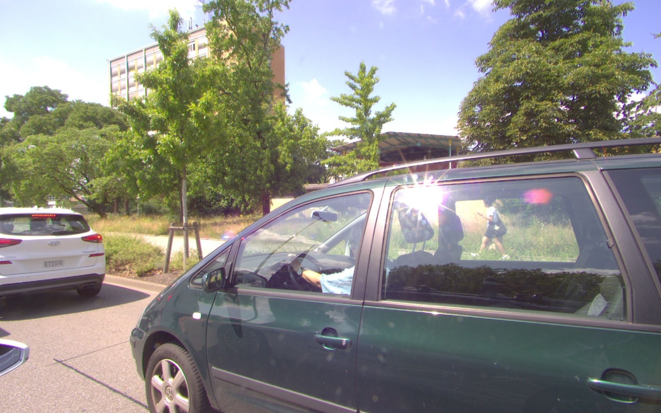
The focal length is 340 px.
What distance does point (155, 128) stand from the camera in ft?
24.2

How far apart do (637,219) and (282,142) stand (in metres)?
19.1

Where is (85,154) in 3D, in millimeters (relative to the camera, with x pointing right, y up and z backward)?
(-21744, 4413, -30657)

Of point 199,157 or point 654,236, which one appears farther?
point 199,157

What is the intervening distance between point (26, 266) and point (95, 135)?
1073 inches

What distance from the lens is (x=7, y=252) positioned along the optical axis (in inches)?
199

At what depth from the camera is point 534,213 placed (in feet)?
4.34

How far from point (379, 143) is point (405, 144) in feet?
110

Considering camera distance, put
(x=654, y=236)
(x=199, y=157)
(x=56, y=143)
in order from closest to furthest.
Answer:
(x=654, y=236)
(x=199, y=157)
(x=56, y=143)

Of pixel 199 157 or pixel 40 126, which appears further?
pixel 40 126

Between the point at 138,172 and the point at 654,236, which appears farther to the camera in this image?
the point at 138,172

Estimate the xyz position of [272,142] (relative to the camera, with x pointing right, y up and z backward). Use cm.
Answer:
(-360, 385, -2154)

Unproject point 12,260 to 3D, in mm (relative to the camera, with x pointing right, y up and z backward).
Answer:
(-4785, -790, -5165)

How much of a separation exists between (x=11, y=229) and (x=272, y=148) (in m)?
16.8

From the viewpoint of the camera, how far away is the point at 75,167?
27.1 metres

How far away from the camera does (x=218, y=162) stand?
759 inches

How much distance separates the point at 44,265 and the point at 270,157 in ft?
45.9

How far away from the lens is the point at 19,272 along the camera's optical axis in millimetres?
5113

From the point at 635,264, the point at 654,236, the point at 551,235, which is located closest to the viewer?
the point at 654,236

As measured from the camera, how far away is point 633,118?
17.9 meters

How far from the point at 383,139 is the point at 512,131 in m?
5.59

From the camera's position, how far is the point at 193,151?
8024 millimetres

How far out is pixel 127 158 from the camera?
18149mm
